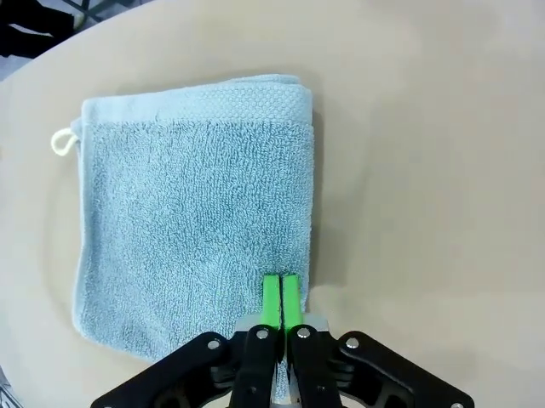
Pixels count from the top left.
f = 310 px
I want to know how far the folded towel seen at column 191, row 205 is from the camera. Tell me briefly.
It's 6.1 inches away.
Range to point column 347, row 223? Tell me briefly.
Roughly 6.1 inches from the viewpoint.
What's the camera depth reading for point column 135, row 164? Tell me briefly.
It's 6.5 inches away.
How far is point column 211, row 151 from where the picture was taken? Tell me briefly.
5.8 inches, roughly.
